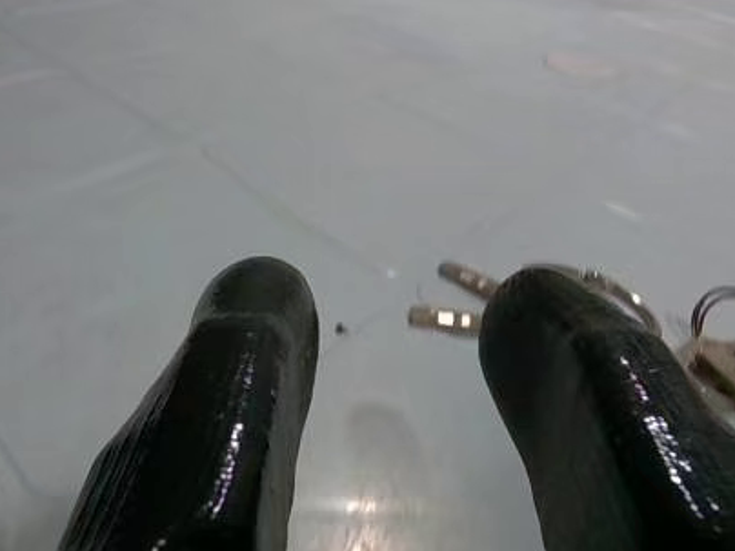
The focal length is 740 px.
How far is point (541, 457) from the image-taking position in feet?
0.286

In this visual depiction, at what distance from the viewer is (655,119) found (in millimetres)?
380

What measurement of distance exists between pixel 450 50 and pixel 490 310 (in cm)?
38.1

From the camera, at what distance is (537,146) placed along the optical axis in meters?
0.327

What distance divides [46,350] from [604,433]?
5.66 inches

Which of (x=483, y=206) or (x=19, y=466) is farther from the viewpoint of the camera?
(x=483, y=206)

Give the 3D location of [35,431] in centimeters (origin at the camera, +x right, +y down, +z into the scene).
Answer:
(-6.8, 3.2, 15.4)

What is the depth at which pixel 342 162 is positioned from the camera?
0.288 m

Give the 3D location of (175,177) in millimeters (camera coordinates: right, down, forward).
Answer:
(-68, -35, 262)

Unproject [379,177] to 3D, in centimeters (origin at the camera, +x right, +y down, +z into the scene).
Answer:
(0.5, -3.7, 27.9)

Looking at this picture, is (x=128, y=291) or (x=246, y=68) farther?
(x=246, y=68)

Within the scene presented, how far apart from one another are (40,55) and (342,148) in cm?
18.0

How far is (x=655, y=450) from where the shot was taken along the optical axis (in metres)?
0.065

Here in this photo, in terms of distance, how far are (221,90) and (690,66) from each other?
0.320m

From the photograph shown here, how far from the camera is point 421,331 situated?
19.7cm

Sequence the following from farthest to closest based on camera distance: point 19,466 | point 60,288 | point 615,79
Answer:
1. point 615,79
2. point 60,288
3. point 19,466

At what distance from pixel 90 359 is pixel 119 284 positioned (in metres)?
0.032

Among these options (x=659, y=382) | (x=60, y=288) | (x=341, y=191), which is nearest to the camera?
(x=659, y=382)

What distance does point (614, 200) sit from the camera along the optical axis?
0.930 feet

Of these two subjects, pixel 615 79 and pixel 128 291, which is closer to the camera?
pixel 128 291

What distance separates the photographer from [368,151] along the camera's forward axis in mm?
300

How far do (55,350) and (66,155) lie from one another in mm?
118

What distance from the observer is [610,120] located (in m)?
0.370
